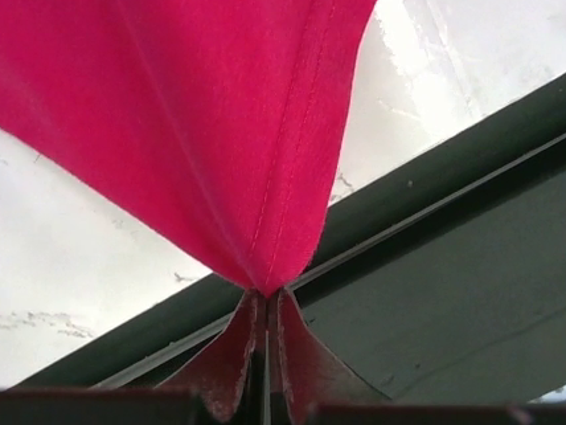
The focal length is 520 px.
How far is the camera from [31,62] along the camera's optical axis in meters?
0.159

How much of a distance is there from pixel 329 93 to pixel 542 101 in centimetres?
7.9

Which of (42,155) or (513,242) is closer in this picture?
(42,155)

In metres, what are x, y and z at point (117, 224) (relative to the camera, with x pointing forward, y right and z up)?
(0.191, -0.062, -0.005)

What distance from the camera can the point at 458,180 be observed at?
0.658 feet

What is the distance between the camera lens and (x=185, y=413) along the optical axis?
34 millimetres

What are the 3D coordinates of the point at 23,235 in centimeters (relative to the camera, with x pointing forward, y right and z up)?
(18.9, -9.6, -0.8)

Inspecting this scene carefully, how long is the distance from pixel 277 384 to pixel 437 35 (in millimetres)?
136

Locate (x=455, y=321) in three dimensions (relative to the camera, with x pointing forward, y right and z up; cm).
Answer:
(22.7, 7.6, -4.8)

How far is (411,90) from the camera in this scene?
182 mm

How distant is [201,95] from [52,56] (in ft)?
0.153

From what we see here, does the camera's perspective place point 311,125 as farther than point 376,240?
No

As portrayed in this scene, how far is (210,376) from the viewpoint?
3.31 inches

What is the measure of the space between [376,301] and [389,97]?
85mm

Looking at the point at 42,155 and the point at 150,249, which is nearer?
the point at 42,155

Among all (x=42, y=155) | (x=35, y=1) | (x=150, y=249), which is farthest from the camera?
(x=150, y=249)

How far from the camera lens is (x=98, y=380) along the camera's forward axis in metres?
0.225

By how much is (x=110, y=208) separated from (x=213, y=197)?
0.041m

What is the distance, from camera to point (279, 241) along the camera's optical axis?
165mm

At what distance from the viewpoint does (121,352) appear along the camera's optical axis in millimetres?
219

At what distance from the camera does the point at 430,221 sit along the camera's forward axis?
0.207m

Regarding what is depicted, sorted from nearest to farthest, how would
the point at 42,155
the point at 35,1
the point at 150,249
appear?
the point at 35,1
the point at 42,155
the point at 150,249

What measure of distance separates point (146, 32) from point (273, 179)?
0.060m
